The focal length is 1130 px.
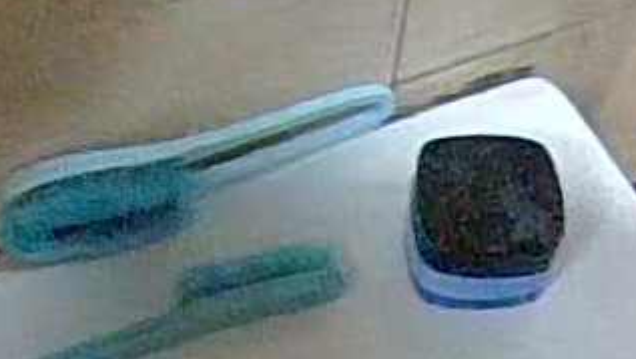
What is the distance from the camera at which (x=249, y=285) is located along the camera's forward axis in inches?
19.52

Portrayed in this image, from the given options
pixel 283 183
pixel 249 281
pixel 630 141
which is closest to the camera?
pixel 249 281

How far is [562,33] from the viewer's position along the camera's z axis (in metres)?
0.589

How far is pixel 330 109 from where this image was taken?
0.540m

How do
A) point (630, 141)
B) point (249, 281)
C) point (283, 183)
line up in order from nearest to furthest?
1. point (249, 281)
2. point (283, 183)
3. point (630, 141)

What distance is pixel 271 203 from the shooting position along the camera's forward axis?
541 mm

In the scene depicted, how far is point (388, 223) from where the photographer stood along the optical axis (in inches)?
21.97

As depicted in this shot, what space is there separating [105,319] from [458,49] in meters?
0.218

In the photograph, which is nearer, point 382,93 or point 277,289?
point 277,289

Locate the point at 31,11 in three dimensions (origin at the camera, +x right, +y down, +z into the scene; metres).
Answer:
(-0.111, -0.065, 0.433)

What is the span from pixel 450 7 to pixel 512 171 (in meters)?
0.090

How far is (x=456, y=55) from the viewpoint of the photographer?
56.2cm

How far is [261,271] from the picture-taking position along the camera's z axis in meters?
0.497

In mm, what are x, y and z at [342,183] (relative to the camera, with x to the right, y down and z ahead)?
(12, 2, 554)

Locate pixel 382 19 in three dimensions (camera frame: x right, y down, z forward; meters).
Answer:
(0.030, -0.075, 0.530)

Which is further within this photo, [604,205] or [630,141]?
[630,141]

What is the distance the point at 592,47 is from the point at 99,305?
0.293m

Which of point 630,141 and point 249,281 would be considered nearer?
point 249,281

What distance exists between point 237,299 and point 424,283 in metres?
0.082

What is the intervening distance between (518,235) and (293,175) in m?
0.114

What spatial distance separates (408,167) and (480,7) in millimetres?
85

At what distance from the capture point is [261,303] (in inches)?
19.61

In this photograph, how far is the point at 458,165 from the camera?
500 mm
